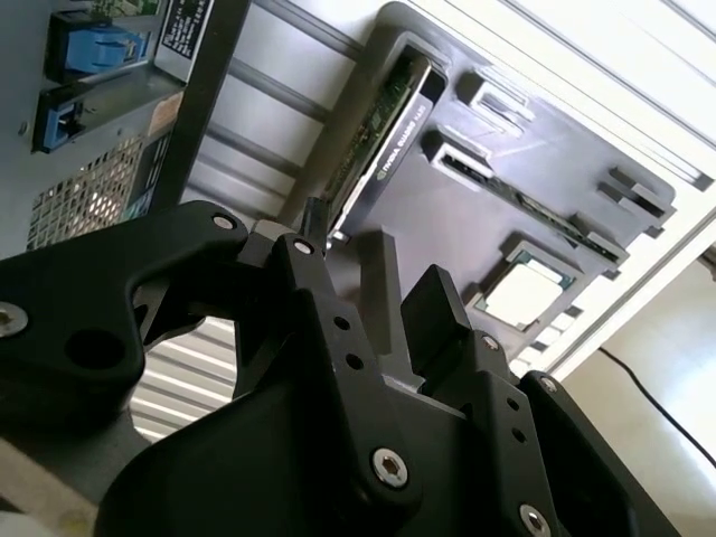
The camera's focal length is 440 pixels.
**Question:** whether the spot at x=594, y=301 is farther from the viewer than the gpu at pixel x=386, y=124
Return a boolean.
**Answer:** True

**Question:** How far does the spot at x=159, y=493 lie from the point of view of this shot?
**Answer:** Estimated at 0.052 meters.

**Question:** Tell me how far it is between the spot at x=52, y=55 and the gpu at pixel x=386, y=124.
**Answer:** It's about 0.118 meters.

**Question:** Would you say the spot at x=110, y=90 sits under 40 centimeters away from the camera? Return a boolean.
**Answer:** True

